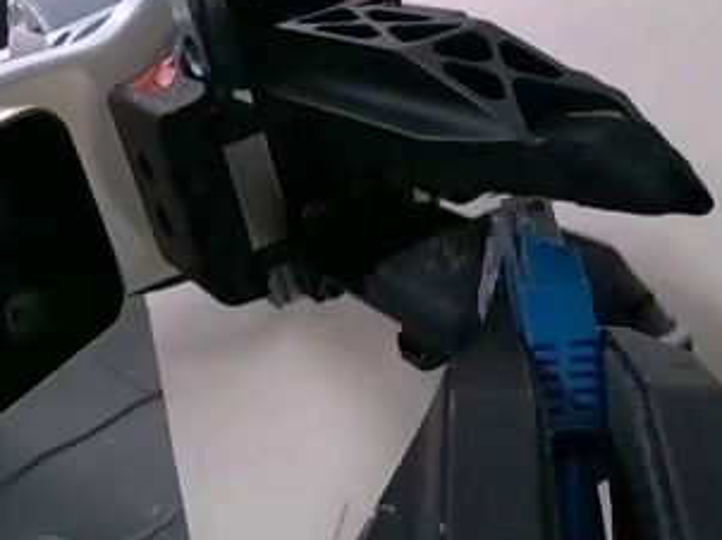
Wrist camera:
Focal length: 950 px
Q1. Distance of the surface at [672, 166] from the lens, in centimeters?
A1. 11.2 cm

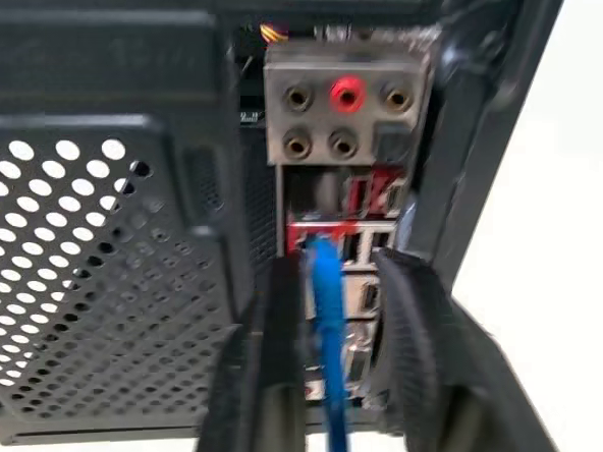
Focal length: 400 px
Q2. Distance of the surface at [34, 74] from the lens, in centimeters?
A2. 8.4 cm

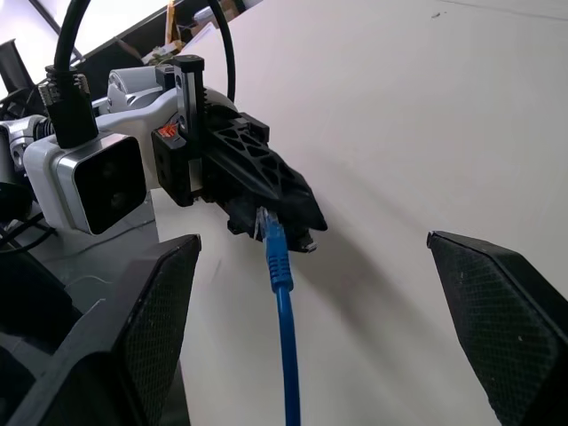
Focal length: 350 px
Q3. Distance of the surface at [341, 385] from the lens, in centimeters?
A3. 17.8 cm

